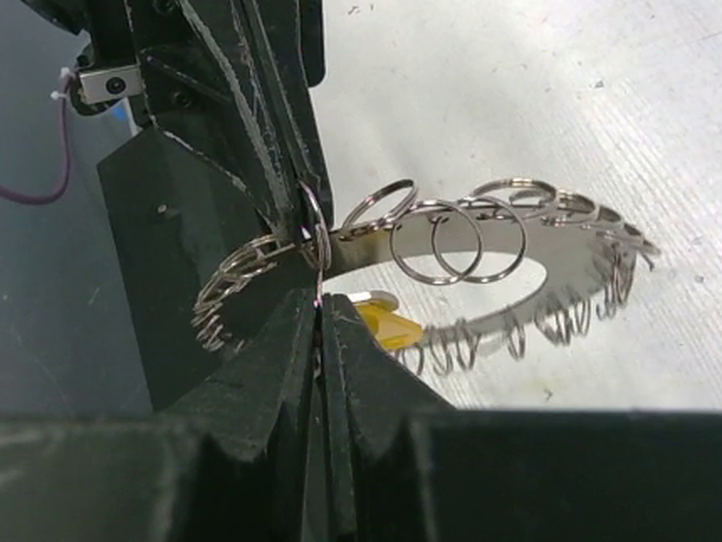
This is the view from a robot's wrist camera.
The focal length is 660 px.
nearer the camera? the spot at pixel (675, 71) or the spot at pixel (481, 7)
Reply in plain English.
The spot at pixel (675, 71) sits closer.
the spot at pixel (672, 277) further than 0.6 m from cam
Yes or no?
no
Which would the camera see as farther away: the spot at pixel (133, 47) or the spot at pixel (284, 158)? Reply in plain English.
Looks like the spot at pixel (133, 47).
